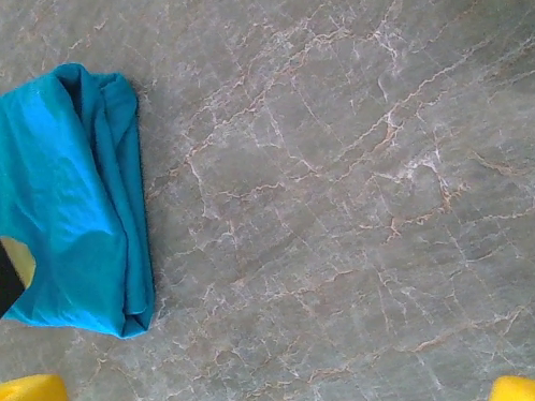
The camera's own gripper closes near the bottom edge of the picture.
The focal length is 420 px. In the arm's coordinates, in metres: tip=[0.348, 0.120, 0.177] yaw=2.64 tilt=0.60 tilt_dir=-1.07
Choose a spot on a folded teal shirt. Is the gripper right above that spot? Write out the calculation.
Folded teal shirt: at (47, 199)
Where the gripper would land: (422, 266)
Error right in the image ≈ -0.259 m
Error up in the image ≈ 0.033 m
Image right, in the arm's axes = (cos(yaw), sin(yaw)) = (cos(2.64), sin(2.64)) = (-0.877, 0.481)
Image up, in the arm's axes = (-sin(yaw), cos(yaw)) = (-0.481, -0.877)
Move = error right * image right + error up * image up = -0.259 * (-0.877, 0.481) + 0.033 * (-0.481, -0.877) = (0.211, -0.154) m
New position = tip + move = (0.348, 0.120) + (0.211, -0.154) = (0.559, -0.034) m
Distance to move = sqrt(0.211^2 + (-0.154)^2) = 0.261 m
Lined up (within 0.02 m)? 0.261 >= 0.02, so no
